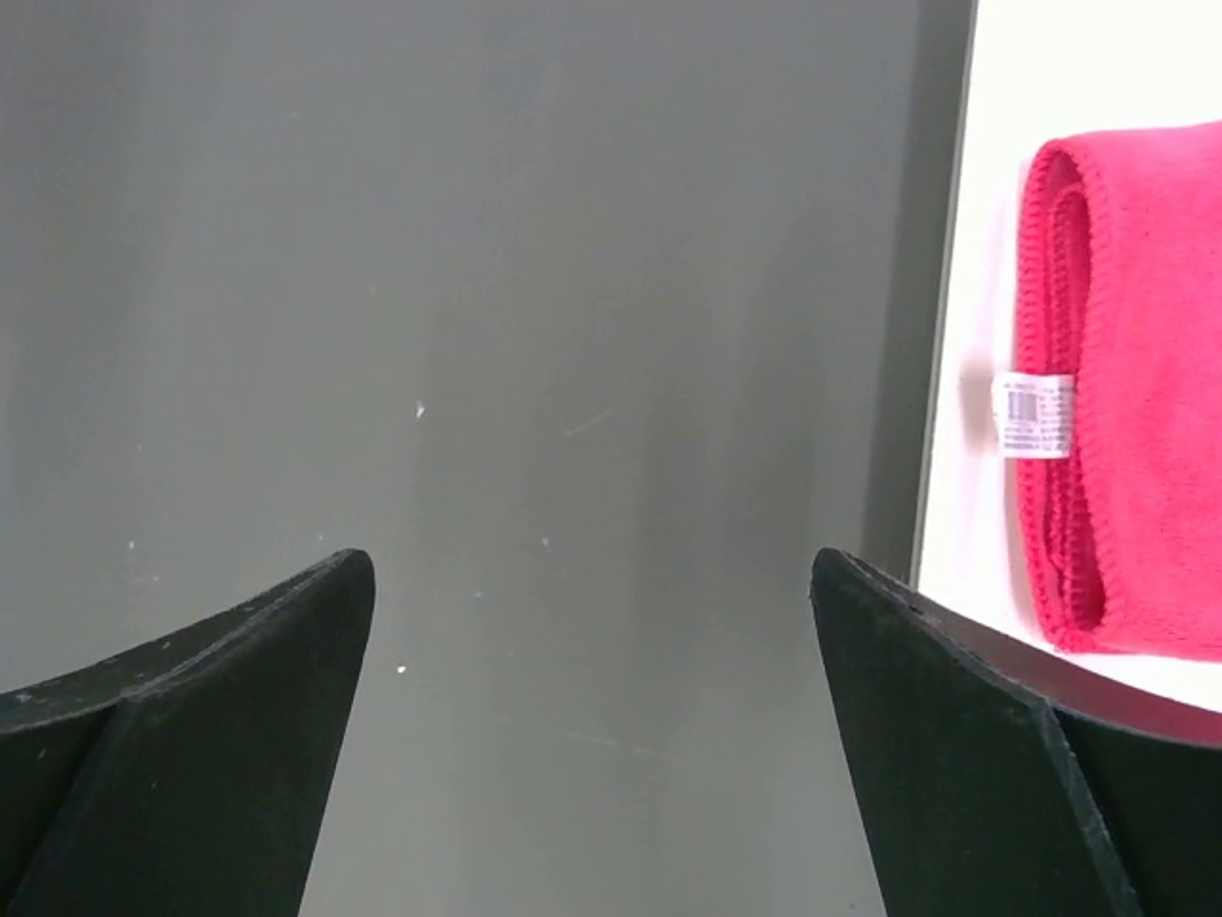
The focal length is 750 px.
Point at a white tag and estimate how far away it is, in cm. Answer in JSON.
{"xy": [1033, 405], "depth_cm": 21.6}
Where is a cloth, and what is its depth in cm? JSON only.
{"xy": [1121, 205], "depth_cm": 20.7}
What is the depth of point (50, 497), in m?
0.355
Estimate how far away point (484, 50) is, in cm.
32.2
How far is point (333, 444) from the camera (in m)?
0.320
